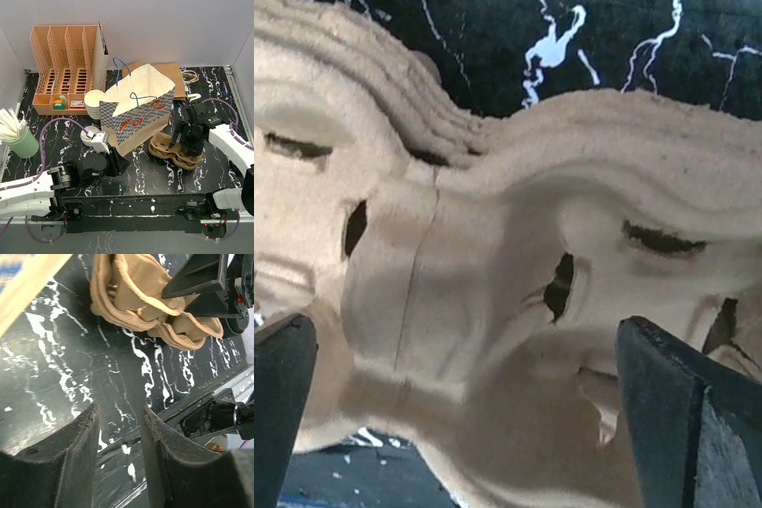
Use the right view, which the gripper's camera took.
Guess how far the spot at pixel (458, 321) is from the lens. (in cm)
about 14 cm

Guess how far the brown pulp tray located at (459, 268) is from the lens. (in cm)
about 14 cm

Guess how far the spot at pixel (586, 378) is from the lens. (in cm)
about 18 cm

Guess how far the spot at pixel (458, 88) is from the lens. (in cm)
about 19 cm

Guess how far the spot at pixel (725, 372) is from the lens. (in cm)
about 10 cm

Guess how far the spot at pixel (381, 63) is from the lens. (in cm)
about 13 cm

